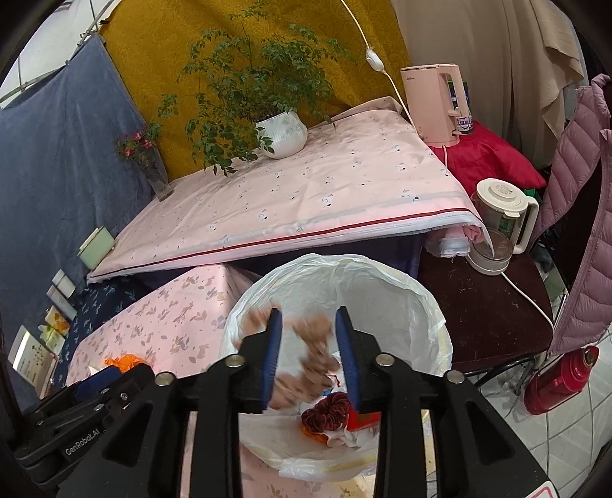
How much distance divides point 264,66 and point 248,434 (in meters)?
0.801

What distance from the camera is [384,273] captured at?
261mm

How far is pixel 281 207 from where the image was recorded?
17.04 inches

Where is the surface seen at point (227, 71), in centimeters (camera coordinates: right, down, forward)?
(-24.1, -55.8, 52.1)

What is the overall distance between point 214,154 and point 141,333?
50.4 cm

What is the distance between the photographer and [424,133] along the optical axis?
1.784 ft

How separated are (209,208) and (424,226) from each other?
0.534m

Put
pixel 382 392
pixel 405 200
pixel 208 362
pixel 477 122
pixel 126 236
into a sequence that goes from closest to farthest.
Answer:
1. pixel 382 392
2. pixel 208 362
3. pixel 405 200
4. pixel 477 122
5. pixel 126 236

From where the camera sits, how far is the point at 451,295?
19.66 inches

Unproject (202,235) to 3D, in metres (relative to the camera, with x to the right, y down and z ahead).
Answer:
(-0.222, -0.047, 0.465)

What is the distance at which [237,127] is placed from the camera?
640mm

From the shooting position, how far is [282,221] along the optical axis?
15.31 inches

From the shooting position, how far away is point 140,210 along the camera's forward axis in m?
1.097

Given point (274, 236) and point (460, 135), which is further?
point (460, 135)

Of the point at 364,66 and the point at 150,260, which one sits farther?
the point at 364,66

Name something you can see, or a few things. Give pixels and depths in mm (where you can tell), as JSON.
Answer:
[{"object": "pink scrunchie", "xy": [310, 359]}, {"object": "dark red velvet scrunchie", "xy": [329, 412], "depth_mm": 294}, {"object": "pink kettle", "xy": [436, 104], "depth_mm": 467}, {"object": "white jug kettle", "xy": [501, 226], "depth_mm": 445}, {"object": "white bin bag", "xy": [413, 303], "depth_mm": 241}]

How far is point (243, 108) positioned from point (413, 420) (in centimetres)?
81.9

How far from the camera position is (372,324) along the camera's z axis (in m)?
0.346
